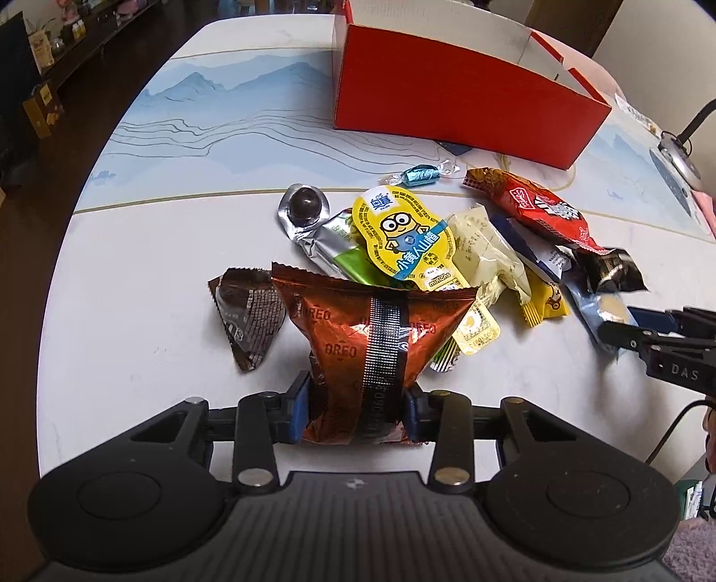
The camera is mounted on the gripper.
Depth estimate for the teal candy at 419,173, please. No need to be exact. 255 mm.
What's the depth to the Minion-print lid at 405,237? No need to be exact. 195 mm.
Now determine: the surface at 245,165 or the surface at 590,425, which is farther from the camera? The surface at 245,165.
